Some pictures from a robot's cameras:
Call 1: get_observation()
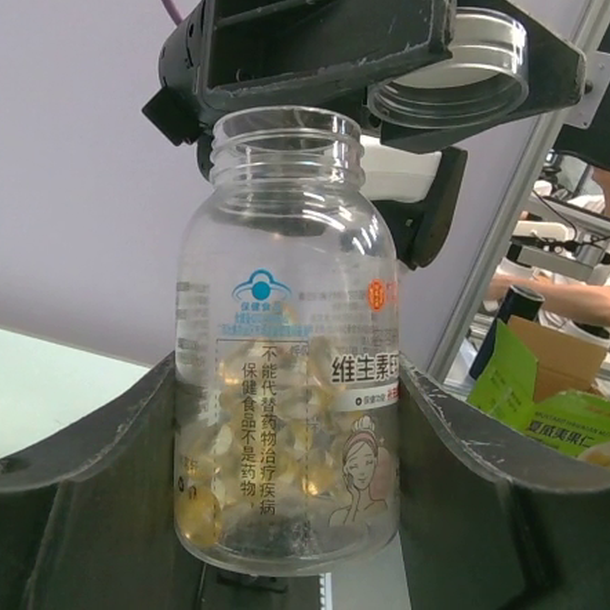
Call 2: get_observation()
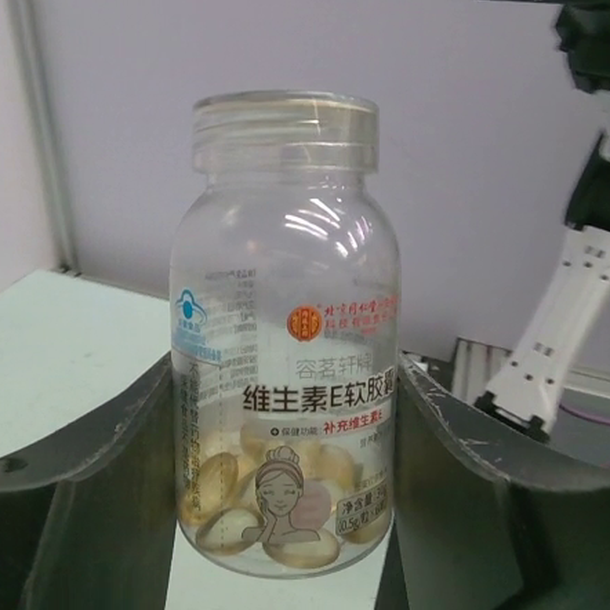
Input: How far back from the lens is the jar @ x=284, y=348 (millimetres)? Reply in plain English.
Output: Somewhere near 107 millimeters.
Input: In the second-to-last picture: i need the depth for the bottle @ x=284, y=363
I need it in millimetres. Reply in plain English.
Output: The depth is 104 millimeters.
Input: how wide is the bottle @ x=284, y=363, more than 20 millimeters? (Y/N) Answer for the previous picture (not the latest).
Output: Y.
